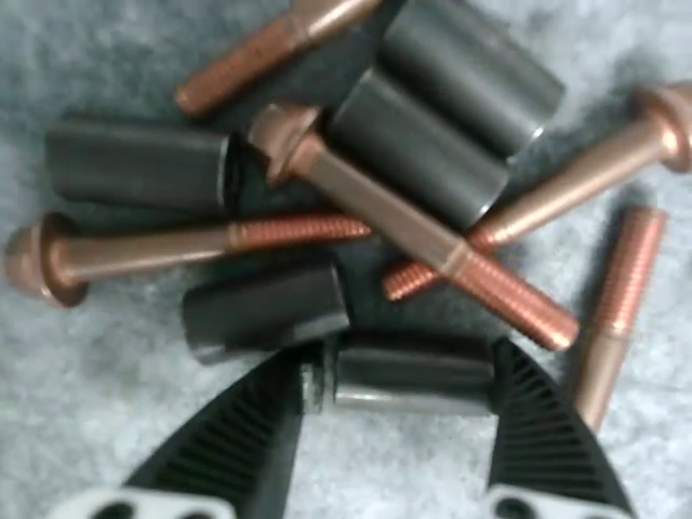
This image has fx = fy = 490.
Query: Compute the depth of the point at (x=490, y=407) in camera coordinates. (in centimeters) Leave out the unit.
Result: 11.0
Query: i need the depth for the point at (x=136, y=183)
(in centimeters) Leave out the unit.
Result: 9.4
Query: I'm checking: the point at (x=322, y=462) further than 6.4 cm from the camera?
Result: Yes
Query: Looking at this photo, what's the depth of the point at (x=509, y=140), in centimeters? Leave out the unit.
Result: 9.2
